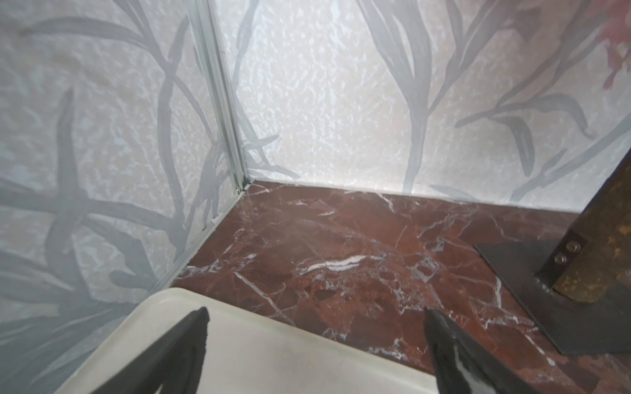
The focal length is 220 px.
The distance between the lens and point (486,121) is 0.386 metres.
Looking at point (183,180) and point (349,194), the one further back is point (349,194).
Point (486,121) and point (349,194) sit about 0.266 metres from each other.
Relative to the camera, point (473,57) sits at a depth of 0.347 metres.
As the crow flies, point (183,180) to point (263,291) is 0.240 metres.
